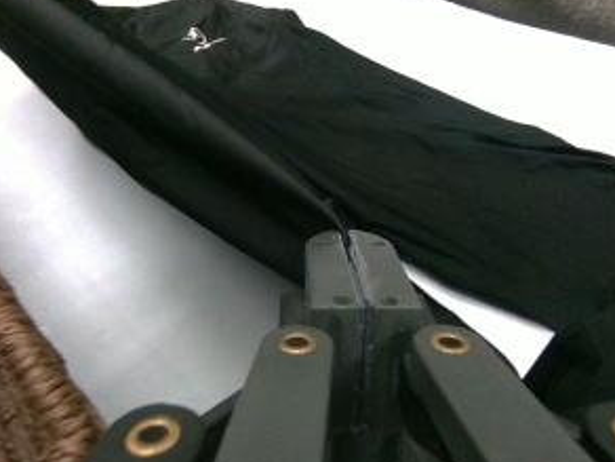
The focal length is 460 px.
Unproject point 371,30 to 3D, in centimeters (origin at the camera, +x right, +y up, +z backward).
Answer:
(6.6, 20.5, -47.2)

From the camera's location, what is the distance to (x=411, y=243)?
28.5 cm

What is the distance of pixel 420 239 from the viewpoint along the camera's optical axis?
0.937ft

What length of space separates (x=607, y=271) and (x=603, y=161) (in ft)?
0.322

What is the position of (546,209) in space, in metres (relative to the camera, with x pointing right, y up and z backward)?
(0.167, 0.015, -0.319)

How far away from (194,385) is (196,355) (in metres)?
0.015

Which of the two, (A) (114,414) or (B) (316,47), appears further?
(B) (316,47)

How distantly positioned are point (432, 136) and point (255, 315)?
20.2 cm

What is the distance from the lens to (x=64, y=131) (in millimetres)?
318

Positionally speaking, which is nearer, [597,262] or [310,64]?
[597,262]

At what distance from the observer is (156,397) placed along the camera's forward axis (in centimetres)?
20.8

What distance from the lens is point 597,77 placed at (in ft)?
1.521

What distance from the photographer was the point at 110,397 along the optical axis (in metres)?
0.205

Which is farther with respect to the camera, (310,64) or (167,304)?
(310,64)

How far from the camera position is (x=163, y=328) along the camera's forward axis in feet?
0.758

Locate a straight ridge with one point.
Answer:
(146, 102)

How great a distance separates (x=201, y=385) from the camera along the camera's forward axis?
0.214 m

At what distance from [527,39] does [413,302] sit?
52.3 centimetres
